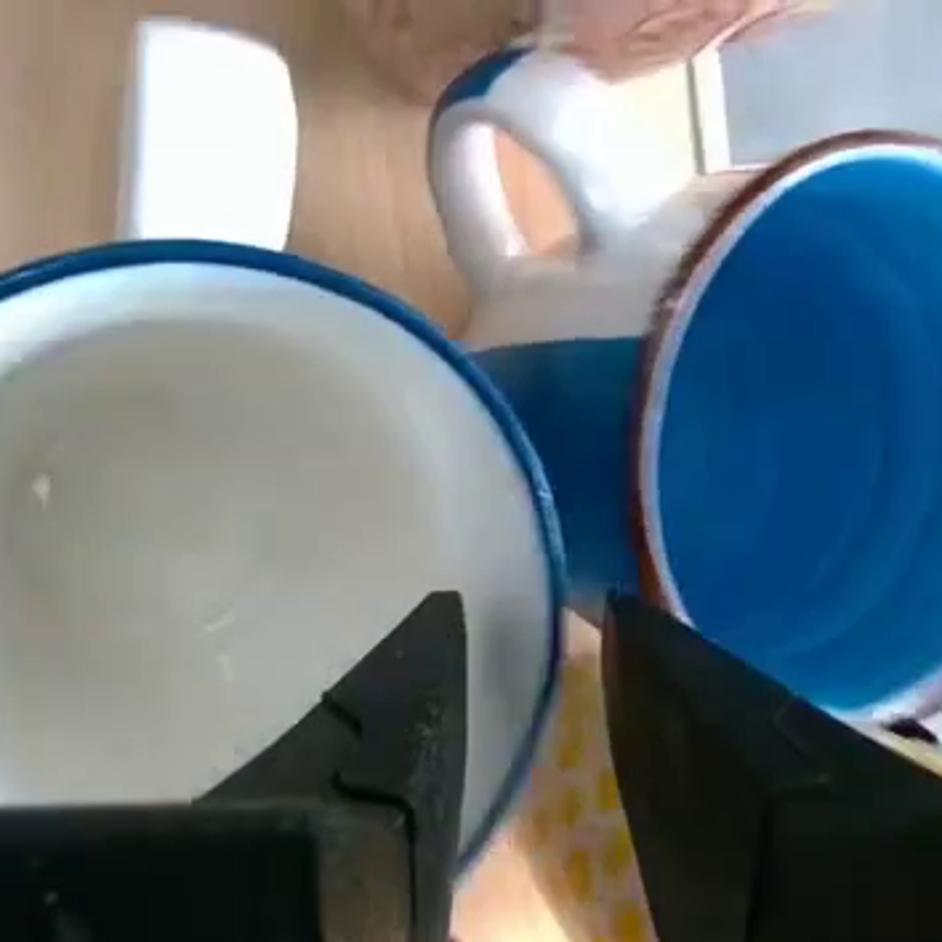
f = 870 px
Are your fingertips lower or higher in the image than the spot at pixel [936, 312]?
Lower
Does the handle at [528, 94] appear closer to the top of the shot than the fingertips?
Yes
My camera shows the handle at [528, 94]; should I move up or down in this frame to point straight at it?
Up
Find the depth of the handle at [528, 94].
5 in
